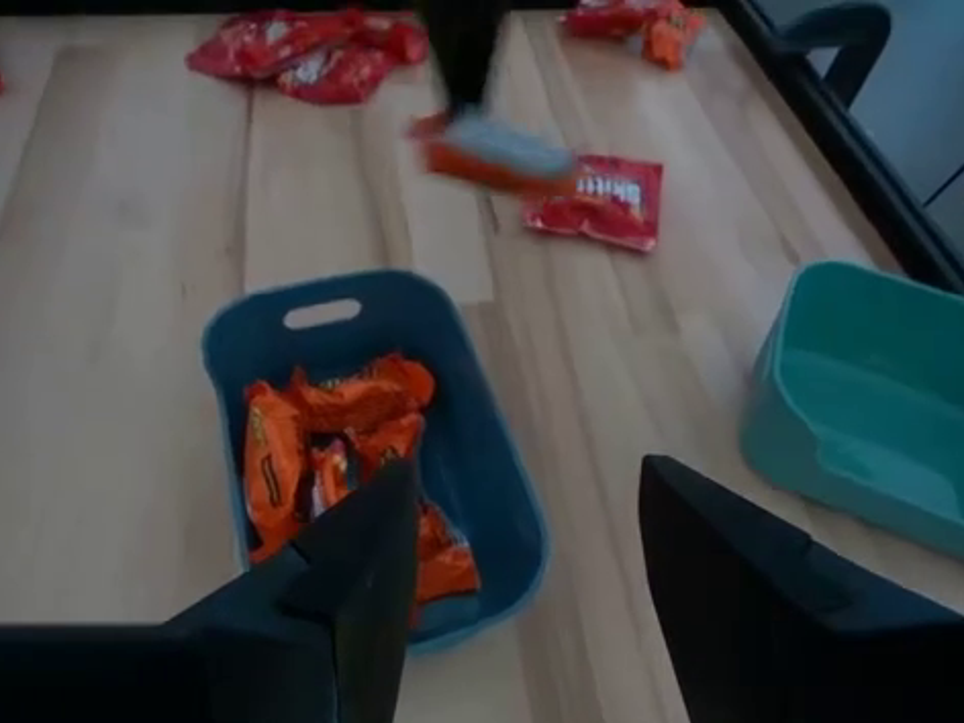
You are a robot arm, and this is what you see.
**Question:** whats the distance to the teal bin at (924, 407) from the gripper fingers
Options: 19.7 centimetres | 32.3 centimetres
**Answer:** 32.3 centimetres

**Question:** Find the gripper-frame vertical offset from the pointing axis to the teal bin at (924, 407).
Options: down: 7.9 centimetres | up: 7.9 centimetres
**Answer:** down: 7.9 centimetres

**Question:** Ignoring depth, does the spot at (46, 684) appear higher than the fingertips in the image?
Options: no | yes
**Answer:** no

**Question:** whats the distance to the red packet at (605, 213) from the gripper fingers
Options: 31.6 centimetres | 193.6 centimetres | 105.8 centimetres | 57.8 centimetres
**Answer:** 31.6 centimetres

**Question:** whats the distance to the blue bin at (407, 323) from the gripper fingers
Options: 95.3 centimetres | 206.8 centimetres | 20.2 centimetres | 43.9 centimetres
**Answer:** 20.2 centimetres

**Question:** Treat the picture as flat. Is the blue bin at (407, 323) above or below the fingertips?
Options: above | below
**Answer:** above

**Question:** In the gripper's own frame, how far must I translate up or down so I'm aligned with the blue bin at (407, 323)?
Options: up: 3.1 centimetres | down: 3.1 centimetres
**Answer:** down: 3.1 centimetres

